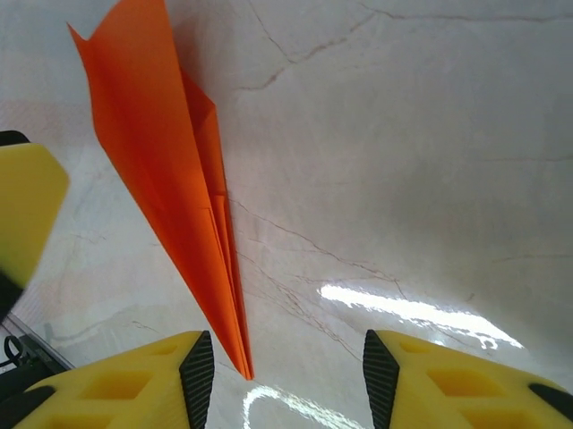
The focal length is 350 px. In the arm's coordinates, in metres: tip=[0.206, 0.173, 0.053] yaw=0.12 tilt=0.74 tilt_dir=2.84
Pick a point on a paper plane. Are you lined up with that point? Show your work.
Paper plane: at (166, 170)
Spot straight below the gripper: (368, 293)
Error right in the image ≈ -0.108 m
Error up in the image ≈ 0.043 m
Image right, in the arm's axes = (cos(yaw), sin(yaw)) = (cos(0.12), sin(0.12)) = (0.993, 0.120)
Image up, in the arm's axes = (-sin(yaw), cos(yaw)) = (-0.120, 0.993)
Move = error right × image right + error up × image up = -0.108 × (0.993, 0.120) + 0.043 × (-0.120, 0.993) = (-0.112, 0.030) m
Goal = tip + move = (0.206, 0.173) + (-0.112, 0.030) = (0.094, 0.203) m
Length of the move = √((-0.112)² + 0.030²) = 0.116 m
Lined up (within 0.02 m)? 0.116 ≥ 0.02, so no
